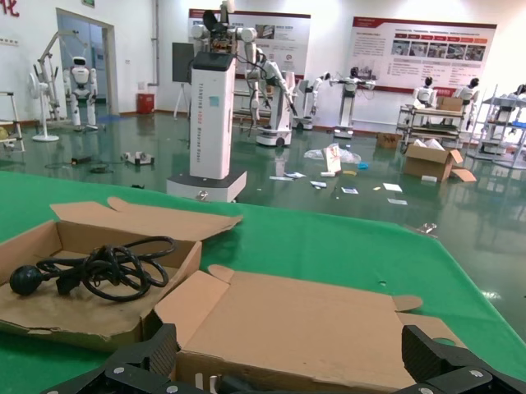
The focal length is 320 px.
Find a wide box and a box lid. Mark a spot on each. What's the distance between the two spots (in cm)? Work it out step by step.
Wide box: at (424, 160), depth ≈ 440.3 cm
Box lid: at (134, 217), depth ≈ 64.4 cm
Gap across the image ≈ 252.1 cm
Depth gap = 440.3 - 64.4 = 375.9 cm
Distance = √(gap across the image² + depth gap²) = √(252.1² + 375.9²) = 452.6 cm
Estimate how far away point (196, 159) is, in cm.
261.8
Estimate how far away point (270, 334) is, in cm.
34.1
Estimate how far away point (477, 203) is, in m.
3.487
